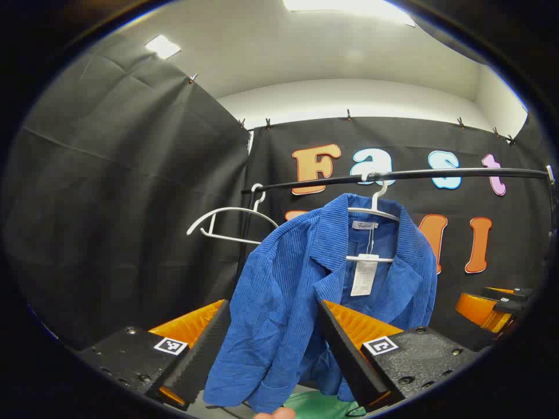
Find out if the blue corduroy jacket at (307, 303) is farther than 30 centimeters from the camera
no

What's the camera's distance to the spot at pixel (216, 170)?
Estimated at 95.0 centimeters.

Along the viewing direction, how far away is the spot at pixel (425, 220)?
About 61.3 centimeters.

